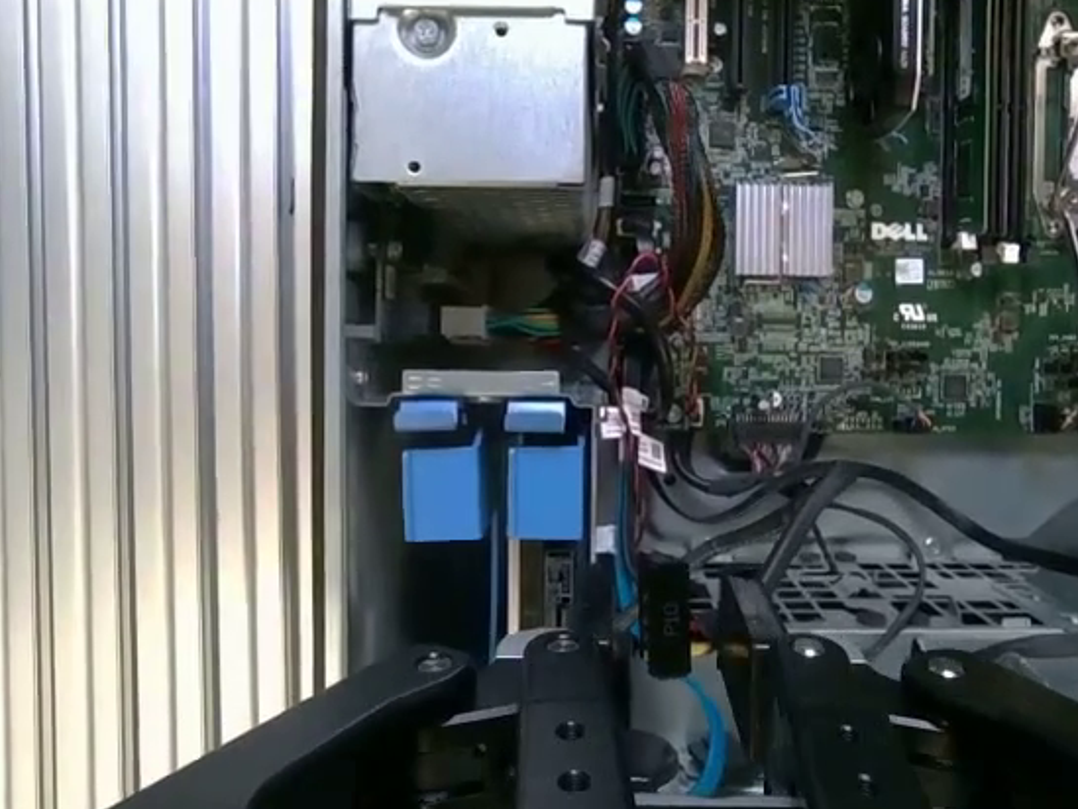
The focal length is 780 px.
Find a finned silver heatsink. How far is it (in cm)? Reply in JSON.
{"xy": [784, 222], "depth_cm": 34.6}
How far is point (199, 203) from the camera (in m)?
0.364
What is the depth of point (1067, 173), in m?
0.354
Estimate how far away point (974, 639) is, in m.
0.274
